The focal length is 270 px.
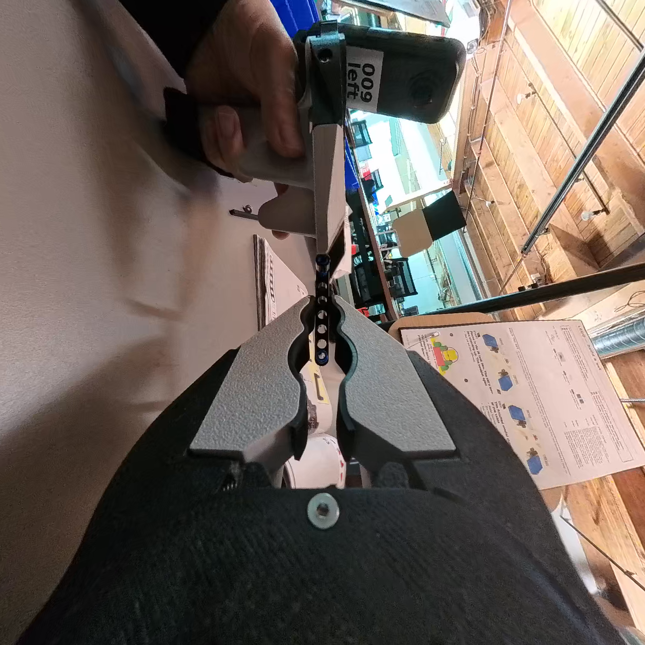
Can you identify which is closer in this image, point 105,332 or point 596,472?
point 105,332

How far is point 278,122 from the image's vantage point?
14.3cm

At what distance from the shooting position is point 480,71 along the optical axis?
15.143 feet

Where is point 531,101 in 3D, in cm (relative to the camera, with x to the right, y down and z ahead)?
(325.4, -344.2, 421.0)

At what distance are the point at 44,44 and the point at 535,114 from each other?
20.235 feet

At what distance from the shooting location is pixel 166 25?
6.32 inches

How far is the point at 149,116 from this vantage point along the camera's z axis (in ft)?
0.579

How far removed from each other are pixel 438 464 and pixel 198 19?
0.250 m

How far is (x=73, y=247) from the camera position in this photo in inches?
4.49

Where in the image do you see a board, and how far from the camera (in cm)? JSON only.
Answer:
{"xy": [523, 391], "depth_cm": 48.9}

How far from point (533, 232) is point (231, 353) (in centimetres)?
543.8

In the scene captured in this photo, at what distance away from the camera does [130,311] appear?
131 millimetres

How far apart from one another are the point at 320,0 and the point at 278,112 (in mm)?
892

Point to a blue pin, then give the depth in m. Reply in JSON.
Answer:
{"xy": [321, 356], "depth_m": 0.132}

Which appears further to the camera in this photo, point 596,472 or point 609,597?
point 609,597

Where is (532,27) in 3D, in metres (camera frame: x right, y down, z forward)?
(2.771, -3.892, 3.569)

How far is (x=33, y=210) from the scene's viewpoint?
104mm

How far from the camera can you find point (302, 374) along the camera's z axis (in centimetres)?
28.4

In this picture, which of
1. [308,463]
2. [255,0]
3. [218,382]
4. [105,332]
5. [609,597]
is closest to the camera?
[218,382]
